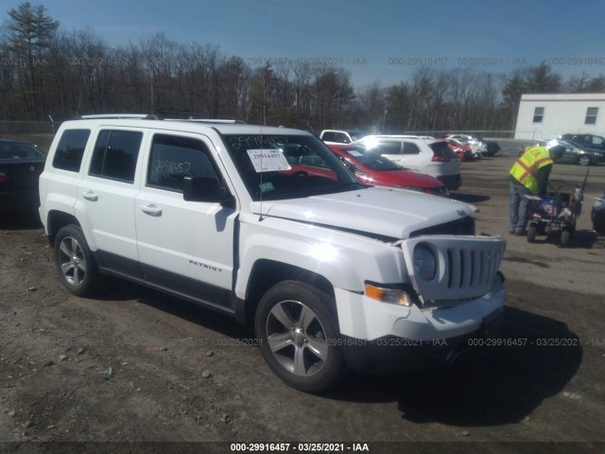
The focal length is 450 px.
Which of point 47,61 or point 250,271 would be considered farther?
point 47,61

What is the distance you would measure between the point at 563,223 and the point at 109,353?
7982mm

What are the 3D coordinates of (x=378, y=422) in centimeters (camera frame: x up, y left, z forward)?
(-137, -53, 317)

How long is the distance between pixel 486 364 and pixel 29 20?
3786 cm

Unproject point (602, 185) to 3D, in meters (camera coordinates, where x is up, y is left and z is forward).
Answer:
(1.77, -12.89, 19.45)

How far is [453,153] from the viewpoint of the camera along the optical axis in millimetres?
13938

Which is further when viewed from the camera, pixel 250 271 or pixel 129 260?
pixel 129 260

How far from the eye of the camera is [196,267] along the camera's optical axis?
404 centimetres

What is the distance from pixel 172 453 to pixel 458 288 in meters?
2.18

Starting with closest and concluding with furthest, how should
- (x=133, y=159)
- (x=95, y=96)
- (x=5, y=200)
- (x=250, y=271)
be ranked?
(x=250, y=271)
(x=133, y=159)
(x=5, y=200)
(x=95, y=96)

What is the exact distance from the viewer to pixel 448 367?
154 inches

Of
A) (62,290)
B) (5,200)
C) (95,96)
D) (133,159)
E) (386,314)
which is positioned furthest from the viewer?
(95,96)

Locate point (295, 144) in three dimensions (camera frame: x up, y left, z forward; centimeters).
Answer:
(86, 7, 472)

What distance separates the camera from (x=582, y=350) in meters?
4.34

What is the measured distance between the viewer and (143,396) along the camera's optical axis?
343 cm

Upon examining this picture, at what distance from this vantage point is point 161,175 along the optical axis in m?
4.35

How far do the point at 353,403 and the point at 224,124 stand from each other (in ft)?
9.62

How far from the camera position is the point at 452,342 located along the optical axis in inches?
121

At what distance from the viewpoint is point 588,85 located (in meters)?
57.9

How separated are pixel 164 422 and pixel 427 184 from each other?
27.2 feet

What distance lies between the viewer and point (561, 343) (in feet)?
14.7

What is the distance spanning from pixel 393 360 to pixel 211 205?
198 centimetres
